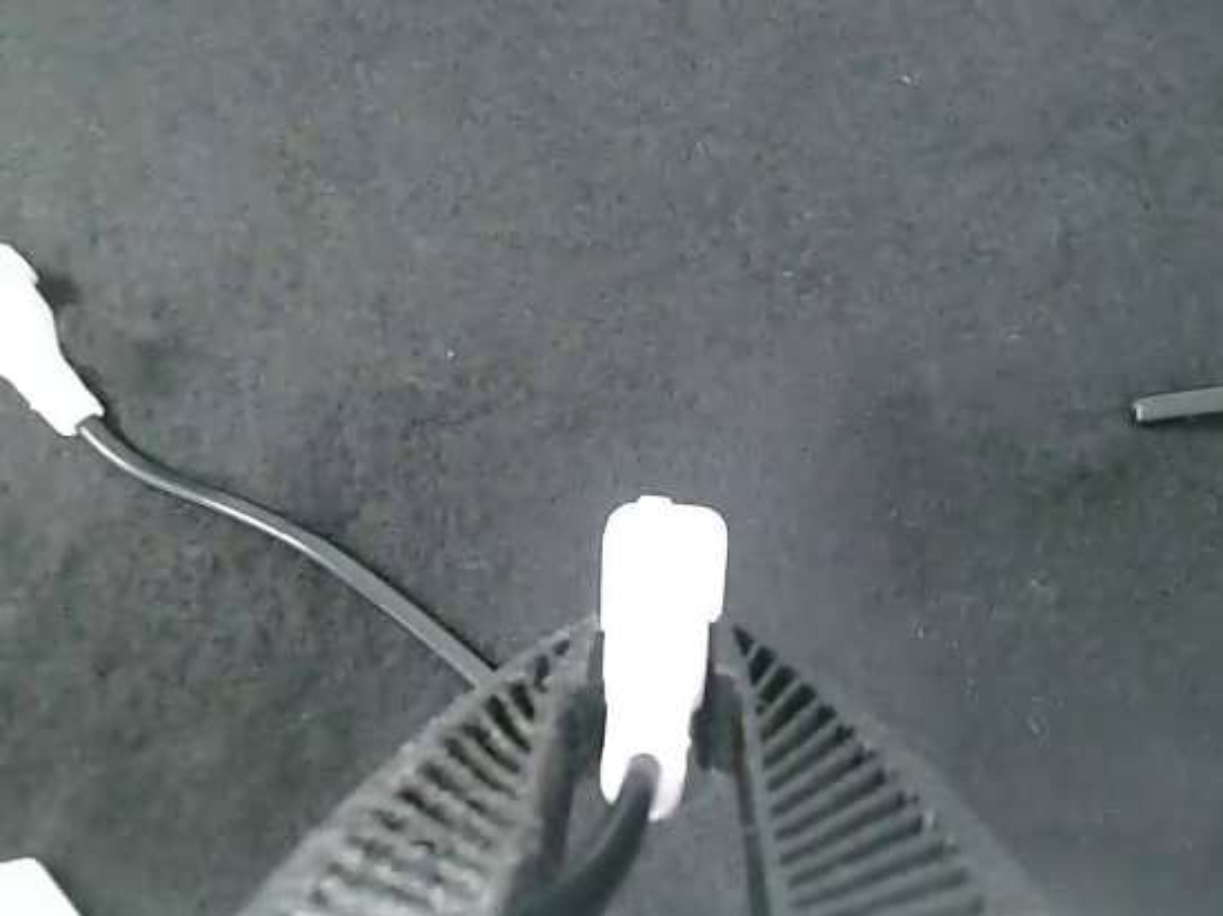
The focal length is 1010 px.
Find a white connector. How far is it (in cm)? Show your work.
Pixel: (663, 550)
Edges: (604, 655), (706, 660)
Size in pixels = sqrt((706 - 604)^2 + (660 - 655)^2) = 102 px
Actual size ≈ 1.3 cm
Depth = focal length * actual size / size in pixels = 1010 * 1.3 / 102 = 12.9 cm
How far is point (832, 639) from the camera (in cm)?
18.8
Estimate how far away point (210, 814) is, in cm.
19.6
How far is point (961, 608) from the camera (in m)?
0.186
